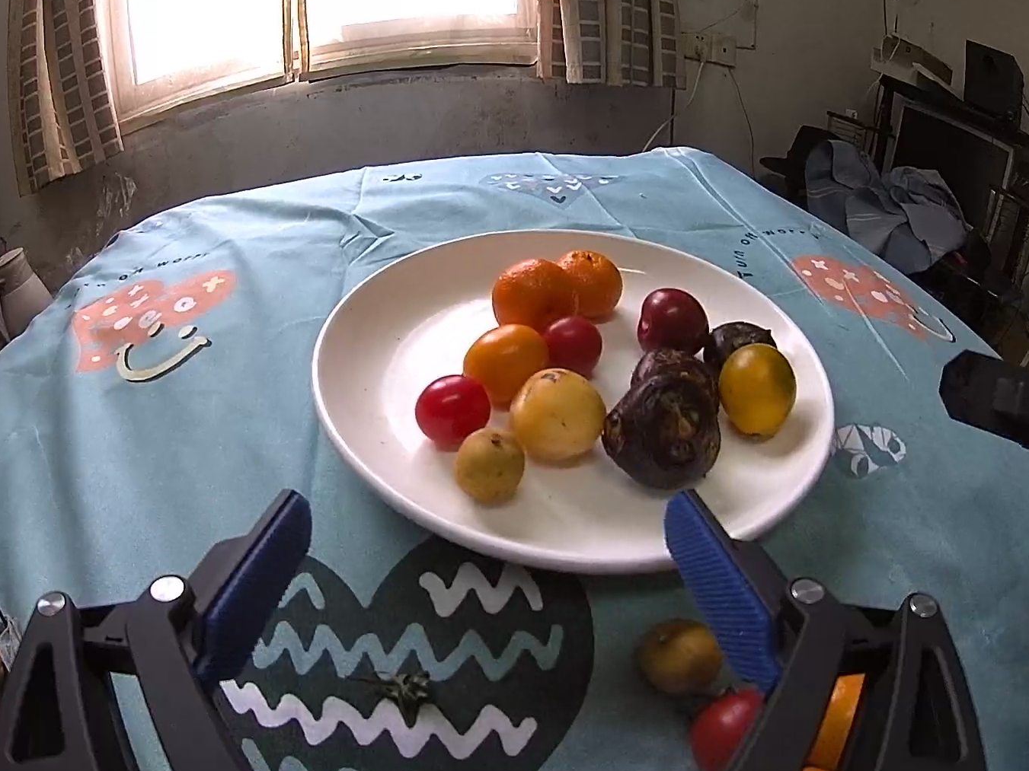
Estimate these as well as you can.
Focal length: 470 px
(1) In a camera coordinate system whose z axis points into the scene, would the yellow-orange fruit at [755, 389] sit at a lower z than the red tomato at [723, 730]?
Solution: no
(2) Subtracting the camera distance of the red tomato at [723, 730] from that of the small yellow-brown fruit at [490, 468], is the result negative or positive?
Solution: positive
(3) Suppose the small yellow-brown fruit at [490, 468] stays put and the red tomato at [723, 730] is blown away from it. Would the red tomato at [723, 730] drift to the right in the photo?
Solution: yes
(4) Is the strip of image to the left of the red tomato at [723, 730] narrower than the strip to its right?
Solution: no
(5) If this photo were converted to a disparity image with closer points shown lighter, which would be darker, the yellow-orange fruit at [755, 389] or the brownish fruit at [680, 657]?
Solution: the yellow-orange fruit
